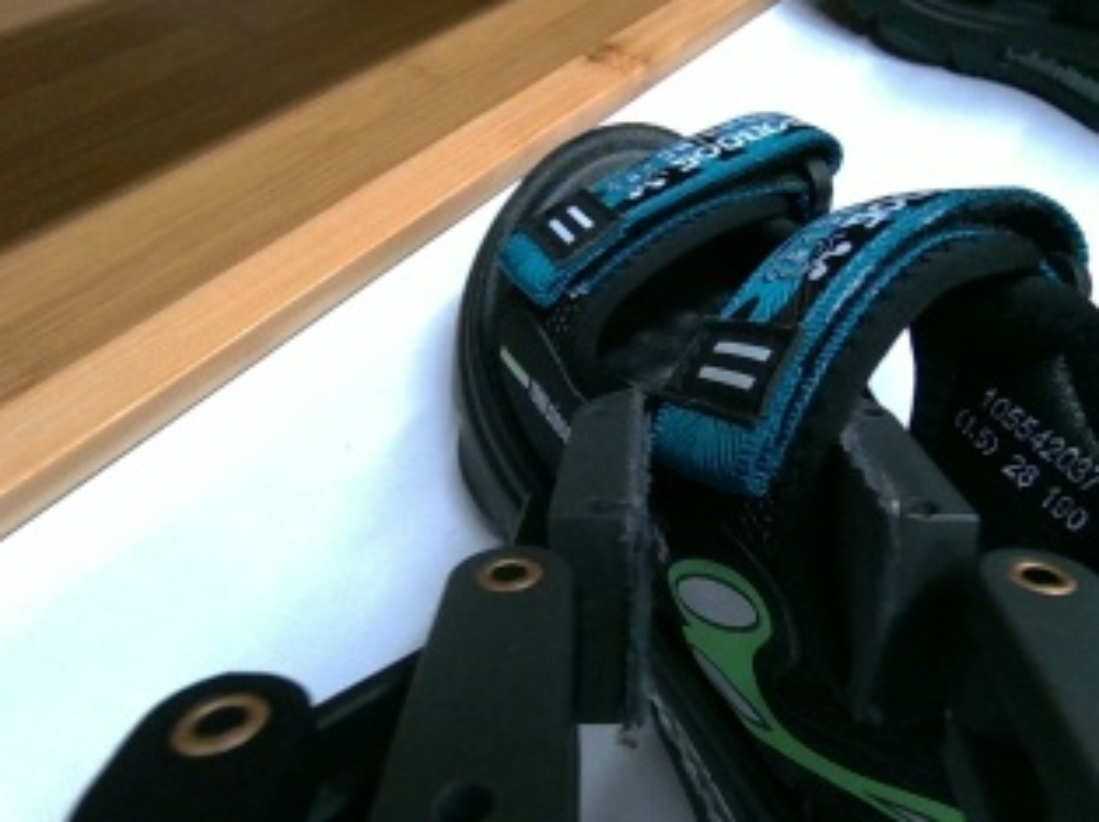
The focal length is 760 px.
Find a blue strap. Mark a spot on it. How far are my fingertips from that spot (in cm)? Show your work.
Where the fingertips would meet: pixel (726, 453), depth ≈ 11.4 cm
Blue strap: pixel (719, 166), depth ≈ 12.5 cm
Ahead = object depth − fingertip depth = 12.5 − 11.4 = 1.1 cm
Right of the fingertips ≈ 0.0 cm
Down from the fingertips ≈ -4.6 cm
Total distance = √(ahead² + right² + down²) = √(1.1² + 0.0² + (-4.6)²) = 4.7 cm
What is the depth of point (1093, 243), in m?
0.232
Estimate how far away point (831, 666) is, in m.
0.081
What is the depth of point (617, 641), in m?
0.074
